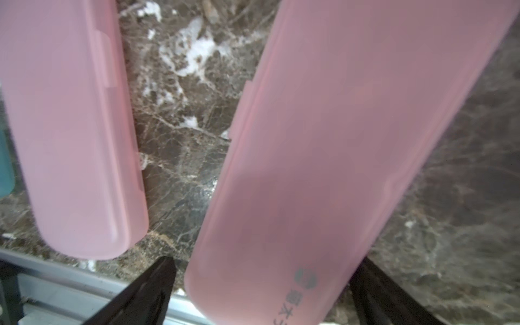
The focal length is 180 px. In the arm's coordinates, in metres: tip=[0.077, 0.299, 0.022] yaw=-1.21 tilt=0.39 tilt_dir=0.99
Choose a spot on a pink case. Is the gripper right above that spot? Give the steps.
Pink case: at (64, 75)
Going straight down, the gripper lands at: (264, 249)
Error right in the picture ~ -0.103 m
Error up in the picture ~ 0.091 m
Picture right, in the arm's axes = (cos(yaw), sin(yaw)) = (cos(-1.21), sin(-1.21)) = (0.353, -0.936)
Picture up, in the arm's axes = (-sin(yaw), cos(yaw)) = (0.936, 0.353)
Move = error right * picture right + error up * picture up = -0.103 * (0.353, -0.936) + 0.091 * (0.936, 0.353) = (0.049, 0.129) m
Target = tip + move = (0.077, 0.299) + (0.049, 0.129) = (0.126, 0.428) m
Distance to move = sqrt(0.049**2 + 0.129**2) = 0.138 m
Lined up (within 0.02 m)? 0.138 >= 0.02, so no
